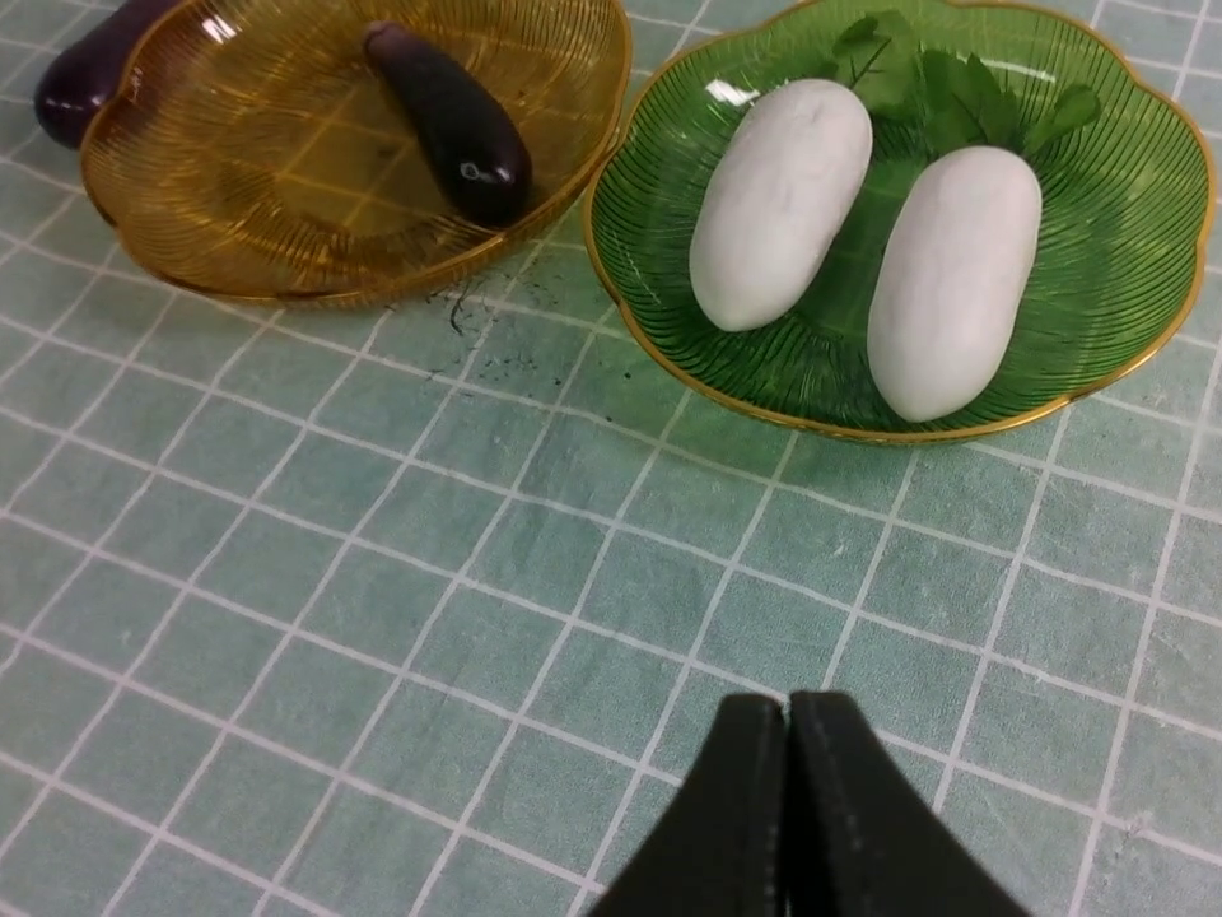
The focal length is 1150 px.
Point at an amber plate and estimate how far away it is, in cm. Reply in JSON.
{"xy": [256, 173], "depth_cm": 55.8}
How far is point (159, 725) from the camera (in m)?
0.412
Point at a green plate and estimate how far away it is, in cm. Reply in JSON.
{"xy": [1127, 173], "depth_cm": 49.1}
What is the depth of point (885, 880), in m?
0.080
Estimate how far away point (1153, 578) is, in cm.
40.8
